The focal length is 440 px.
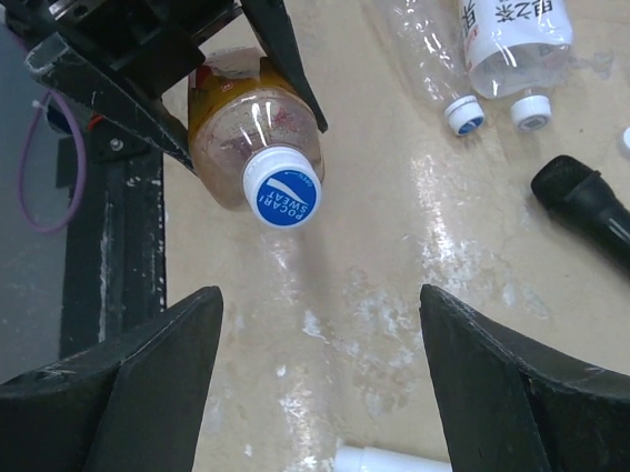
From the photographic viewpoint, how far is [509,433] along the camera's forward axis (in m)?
0.076

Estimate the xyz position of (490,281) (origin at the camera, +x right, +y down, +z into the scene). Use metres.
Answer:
(0.149, 0.039, 0.366)

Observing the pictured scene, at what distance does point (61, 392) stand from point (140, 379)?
0.024 metres

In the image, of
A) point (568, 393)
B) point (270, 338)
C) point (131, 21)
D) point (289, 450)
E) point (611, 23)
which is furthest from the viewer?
point (611, 23)

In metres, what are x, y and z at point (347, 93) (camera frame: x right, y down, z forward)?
(0.034, -0.149, 0.459)

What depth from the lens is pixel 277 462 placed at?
1.169 feet

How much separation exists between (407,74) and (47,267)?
42.7 centimetres

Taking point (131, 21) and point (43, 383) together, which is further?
point (131, 21)

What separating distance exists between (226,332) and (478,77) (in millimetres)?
325

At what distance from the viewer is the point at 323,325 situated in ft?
1.262

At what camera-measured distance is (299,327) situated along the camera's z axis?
1.277 ft

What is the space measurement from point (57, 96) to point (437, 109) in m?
0.443

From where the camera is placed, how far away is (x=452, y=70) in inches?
15.55

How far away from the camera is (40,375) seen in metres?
0.077

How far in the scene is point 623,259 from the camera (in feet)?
1.071

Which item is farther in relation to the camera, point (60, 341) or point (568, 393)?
point (60, 341)

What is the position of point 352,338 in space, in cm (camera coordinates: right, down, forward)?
(3.3, 8.8, 37.6)

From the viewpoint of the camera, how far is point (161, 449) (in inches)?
3.75

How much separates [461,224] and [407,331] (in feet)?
0.350

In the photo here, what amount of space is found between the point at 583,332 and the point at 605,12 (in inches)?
12.52

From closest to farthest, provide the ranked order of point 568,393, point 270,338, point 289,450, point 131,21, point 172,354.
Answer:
point 568,393 < point 172,354 < point 131,21 < point 289,450 < point 270,338

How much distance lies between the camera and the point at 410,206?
0.403m

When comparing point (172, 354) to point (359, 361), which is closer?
point (172, 354)
